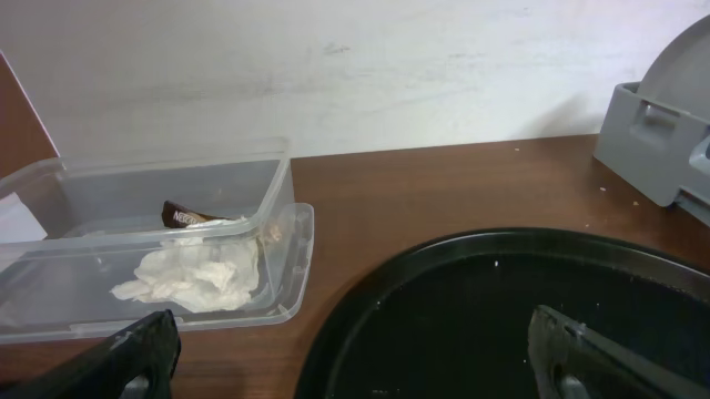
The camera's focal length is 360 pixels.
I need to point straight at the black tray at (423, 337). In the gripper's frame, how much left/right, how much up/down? Shift 5.4 centimetres right and 15.2 centimetres down.
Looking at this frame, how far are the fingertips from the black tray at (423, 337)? Distance is 21.3 centimetres.
